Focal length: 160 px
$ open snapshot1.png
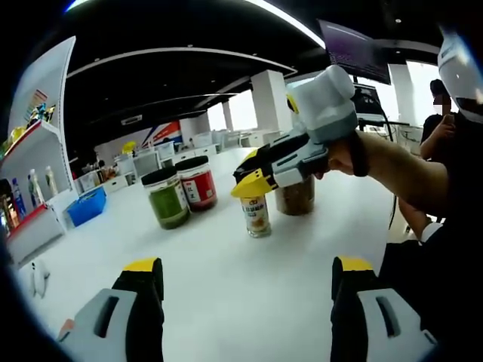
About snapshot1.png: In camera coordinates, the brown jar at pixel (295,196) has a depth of 11.0 in.
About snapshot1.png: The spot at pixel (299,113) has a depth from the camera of 6.0 in.
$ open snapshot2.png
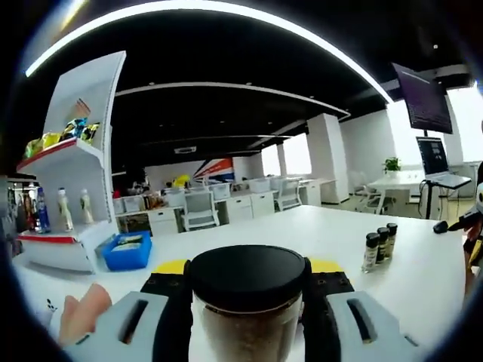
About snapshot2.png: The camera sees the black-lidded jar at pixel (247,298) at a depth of 2.6 in.
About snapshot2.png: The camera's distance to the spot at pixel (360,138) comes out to 152.9 in.
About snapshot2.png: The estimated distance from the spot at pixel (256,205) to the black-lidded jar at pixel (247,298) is 98.2 in.
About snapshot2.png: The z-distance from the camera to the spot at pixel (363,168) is 155.6 in.
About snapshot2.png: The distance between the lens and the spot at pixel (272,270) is 3.3 in.
